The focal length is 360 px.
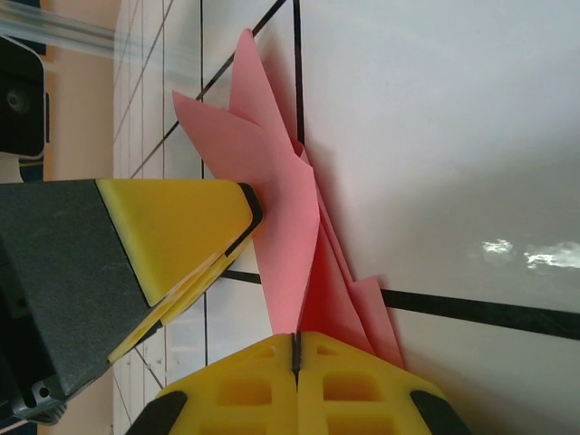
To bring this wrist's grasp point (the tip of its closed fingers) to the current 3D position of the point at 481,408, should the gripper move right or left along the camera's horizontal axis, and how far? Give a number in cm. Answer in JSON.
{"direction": "right", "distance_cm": 3.3}

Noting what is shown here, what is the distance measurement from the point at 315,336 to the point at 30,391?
0.277ft

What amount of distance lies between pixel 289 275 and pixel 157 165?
23.4 centimetres

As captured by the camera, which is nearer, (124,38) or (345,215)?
(345,215)

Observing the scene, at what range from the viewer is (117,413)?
1.868 ft

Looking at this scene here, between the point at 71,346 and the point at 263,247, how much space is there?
0.06m

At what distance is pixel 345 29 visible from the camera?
9.7 cm

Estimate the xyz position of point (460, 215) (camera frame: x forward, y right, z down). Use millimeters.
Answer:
(68, 33, -1)

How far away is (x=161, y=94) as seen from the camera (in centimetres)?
29.5

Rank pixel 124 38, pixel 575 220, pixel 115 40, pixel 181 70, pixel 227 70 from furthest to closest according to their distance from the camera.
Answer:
1. pixel 115 40
2. pixel 124 38
3. pixel 181 70
4. pixel 227 70
5. pixel 575 220

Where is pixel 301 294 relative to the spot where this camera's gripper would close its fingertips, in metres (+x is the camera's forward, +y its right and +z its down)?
(0.015, 0.001, -0.013)

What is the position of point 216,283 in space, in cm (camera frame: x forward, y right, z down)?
(18.2, -3.7, 3.1)

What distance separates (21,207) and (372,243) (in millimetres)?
90

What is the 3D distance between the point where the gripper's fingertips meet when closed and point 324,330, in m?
0.01

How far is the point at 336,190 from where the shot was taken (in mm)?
100

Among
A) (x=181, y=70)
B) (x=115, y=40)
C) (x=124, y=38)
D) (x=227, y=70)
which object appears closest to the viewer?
(x=227, y=70)

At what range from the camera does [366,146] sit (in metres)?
0.09

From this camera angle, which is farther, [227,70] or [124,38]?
[124,38]

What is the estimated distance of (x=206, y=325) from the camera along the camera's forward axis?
0.637ft

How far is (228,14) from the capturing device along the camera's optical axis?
0.556ft

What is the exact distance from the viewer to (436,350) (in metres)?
0.07

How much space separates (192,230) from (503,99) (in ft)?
0.26

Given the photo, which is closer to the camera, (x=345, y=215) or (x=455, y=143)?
(x=455, y=143)

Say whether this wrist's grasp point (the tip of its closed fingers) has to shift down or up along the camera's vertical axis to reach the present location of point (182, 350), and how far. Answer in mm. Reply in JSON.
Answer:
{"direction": "down", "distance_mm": 51}

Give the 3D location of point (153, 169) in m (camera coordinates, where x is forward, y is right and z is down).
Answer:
(0.323, -0.123, -0.047)

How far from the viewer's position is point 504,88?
6.1 cm
